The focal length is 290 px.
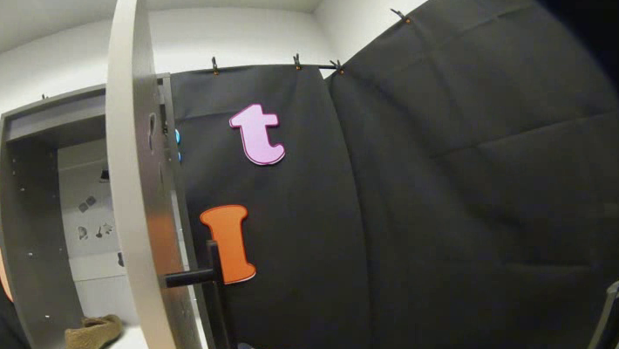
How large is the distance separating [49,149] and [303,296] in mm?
1107

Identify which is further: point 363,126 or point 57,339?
point 363,126

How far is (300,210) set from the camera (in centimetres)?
117.4

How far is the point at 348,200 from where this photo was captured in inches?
49.11

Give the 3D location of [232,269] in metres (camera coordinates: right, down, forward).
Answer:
(-0.295, 0.421, 1.027)

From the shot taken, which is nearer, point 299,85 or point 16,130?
point 16,130

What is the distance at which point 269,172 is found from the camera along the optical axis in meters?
1.181

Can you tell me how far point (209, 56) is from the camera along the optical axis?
130.1 cm

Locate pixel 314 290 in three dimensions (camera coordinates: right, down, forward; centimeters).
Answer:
(3.7, 53.9, 109.7)

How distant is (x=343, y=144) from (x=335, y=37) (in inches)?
33.33

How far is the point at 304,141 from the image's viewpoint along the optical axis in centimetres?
127.2

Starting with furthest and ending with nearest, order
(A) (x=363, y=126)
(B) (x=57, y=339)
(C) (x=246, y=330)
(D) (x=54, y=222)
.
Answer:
(A) (x=363, y=126), (C) (x=246, y=330), (D) (x=54, y=222), (B) (x=57, y=339)

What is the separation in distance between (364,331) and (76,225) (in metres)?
1.256

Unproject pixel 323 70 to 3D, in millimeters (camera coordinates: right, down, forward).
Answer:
(106, -656, 1481)

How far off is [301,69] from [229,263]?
113.5 centimetres

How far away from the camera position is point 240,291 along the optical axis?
101.0 centimetres

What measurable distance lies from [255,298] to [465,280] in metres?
0.826

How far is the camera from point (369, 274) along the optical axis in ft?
3.952

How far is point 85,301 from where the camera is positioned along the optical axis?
1.686 feet

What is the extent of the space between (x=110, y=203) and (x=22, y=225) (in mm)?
289

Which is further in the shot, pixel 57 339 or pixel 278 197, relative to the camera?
pixel 278 197

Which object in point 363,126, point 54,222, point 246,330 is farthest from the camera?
point 363,126

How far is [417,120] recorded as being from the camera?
41.81 inches
